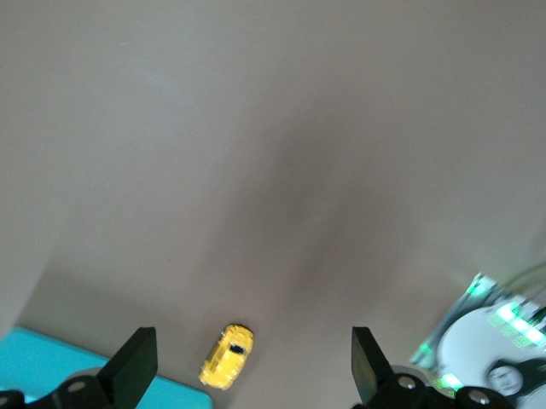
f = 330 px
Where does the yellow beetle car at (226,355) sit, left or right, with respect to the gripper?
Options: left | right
left
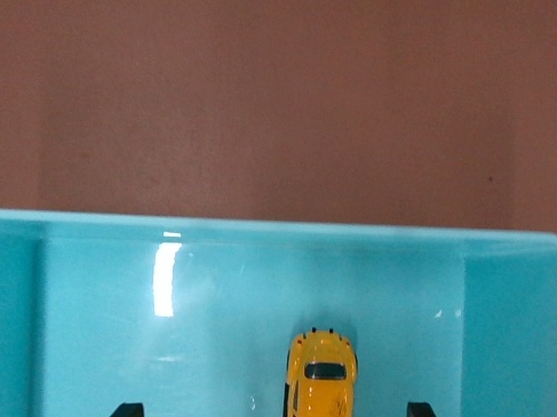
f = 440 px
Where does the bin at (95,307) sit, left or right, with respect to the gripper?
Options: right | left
left
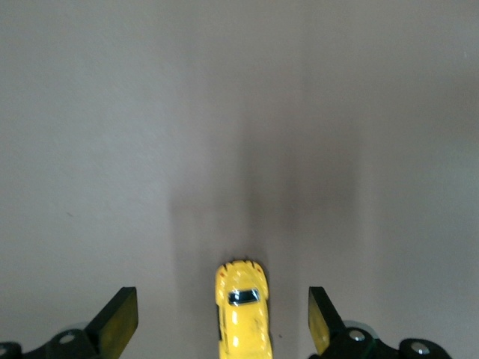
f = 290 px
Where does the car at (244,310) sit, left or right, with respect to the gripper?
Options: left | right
right
